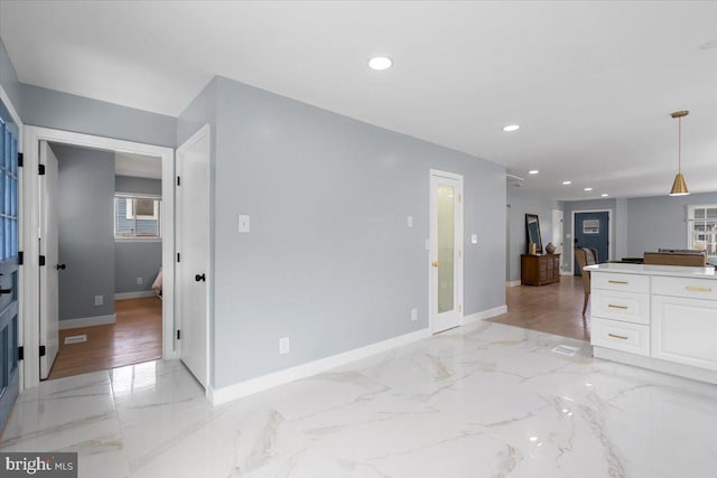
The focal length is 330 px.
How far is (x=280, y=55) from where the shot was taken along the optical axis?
219 centimetres

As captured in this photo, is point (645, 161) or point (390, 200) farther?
point (645, 161)

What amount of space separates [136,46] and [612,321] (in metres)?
4.55

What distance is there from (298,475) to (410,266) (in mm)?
2498

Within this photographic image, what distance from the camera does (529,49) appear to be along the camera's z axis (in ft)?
6.94

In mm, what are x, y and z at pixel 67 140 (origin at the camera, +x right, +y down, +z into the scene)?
(-2439, -827, 2787)

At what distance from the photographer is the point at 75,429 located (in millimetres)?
2107

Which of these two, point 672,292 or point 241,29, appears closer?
point 241,29

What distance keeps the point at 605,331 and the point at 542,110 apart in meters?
2.25

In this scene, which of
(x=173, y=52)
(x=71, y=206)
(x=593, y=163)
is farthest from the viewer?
(x=593, y=163)

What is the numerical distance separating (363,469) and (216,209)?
1900mm

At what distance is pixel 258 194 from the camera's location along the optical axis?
8.63ft

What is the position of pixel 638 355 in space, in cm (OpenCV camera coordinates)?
(262, 109, 311)

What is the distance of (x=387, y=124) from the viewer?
3510 mm

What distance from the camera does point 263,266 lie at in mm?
2656

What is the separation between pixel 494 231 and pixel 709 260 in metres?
3.48

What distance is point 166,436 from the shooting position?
2.05 m

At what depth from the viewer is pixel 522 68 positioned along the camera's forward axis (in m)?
2.36

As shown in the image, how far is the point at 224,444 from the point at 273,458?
34 cm

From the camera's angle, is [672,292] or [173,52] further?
[672,292]

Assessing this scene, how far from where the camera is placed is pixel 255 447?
1.94 meters

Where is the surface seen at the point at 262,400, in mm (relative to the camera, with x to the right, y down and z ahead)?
(-717, 1207, 2486)

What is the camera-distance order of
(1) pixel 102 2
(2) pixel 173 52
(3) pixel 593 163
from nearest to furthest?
1. (1) pixel 102 2
2. (2) pixel 173 52
3. (3) pixel 593 163
